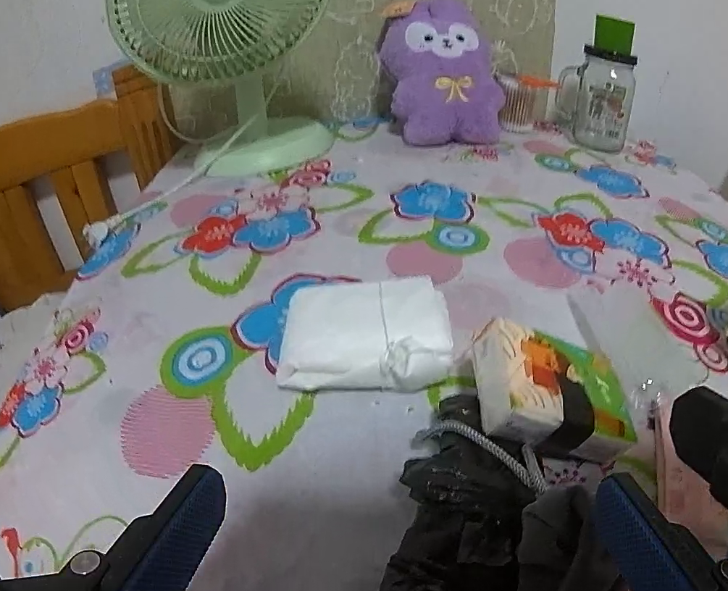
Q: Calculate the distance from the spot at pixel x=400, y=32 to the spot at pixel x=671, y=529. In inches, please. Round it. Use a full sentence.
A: The spot at pixel x=400, y=32 and the spot at pixel x=671, y=529 sit about 22 inches from each other.
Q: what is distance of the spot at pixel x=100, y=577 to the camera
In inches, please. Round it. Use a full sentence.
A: The spot at pixel x=100, y=577 appears at a camera distance of 2 inches.
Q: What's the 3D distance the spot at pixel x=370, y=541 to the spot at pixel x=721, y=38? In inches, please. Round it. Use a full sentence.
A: The distance from the spot at pixel x=370, y=541 to the spot at pixel x=721, y=38 is 36 inches.
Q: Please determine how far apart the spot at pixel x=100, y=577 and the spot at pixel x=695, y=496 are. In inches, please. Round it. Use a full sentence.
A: The segment joining the spot at pixel x=100, y=577 and the spot at pixel x=695, y=496 has a length of 9 inches.
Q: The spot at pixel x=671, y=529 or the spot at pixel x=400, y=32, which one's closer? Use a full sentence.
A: Between the spot at pixel x=671, y=529 and the spot at pixel x=400, y=32, the nearer to the camera turns out to be the spot at pixel x=671, y=529.
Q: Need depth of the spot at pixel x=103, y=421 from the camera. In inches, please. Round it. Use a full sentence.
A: In camera coordinates, the spot at pixel x=103, y=421 has a depth of 9 inches.
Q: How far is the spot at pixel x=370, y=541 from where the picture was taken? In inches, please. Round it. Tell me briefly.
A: The depth of the spot at pixel x=370, y=541 is 6 inches.
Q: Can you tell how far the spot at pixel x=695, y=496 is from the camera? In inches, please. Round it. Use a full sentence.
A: Looking through the camera, the spot at pixel x=695, y=496 is about 6 inches away.
